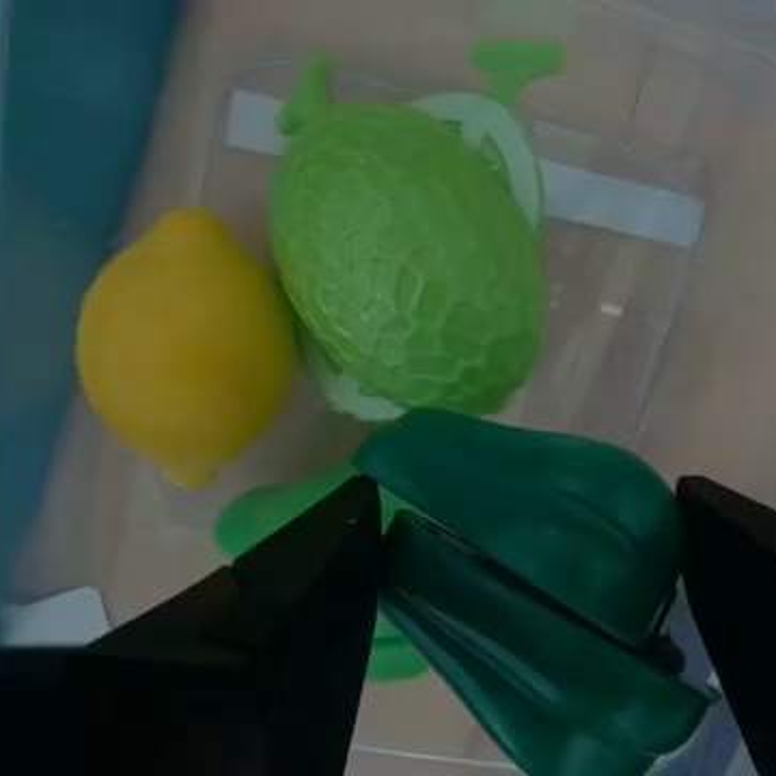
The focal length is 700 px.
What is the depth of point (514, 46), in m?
0.156
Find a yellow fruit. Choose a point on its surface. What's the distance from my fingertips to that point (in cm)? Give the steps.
Where the fingertips would meet: at (532, 516), depth ≈ 11.0 cm
Yellow fruit: at (188, 363), depth ≈ 13.3 cm
Ahead = object depth - fingertip depth = 13.3 - 11.0 = 2.3 cm
Right of the fingertips ≈ -6.3 cm
Down from the fingertips ≈ -2.5 cm
Straight-line distance = √(ahead² + right² + down²) = √(2.3² + (-6.3)² + (-2.5)²) = 7.2 cm
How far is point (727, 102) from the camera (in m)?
0.164
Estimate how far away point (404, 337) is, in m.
0.124
